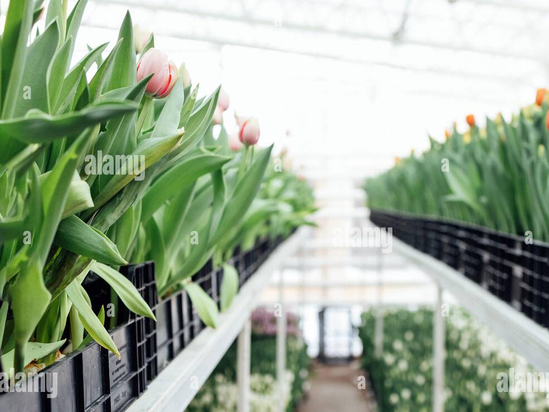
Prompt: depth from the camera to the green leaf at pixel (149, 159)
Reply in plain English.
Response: 1.042 m, roughly.

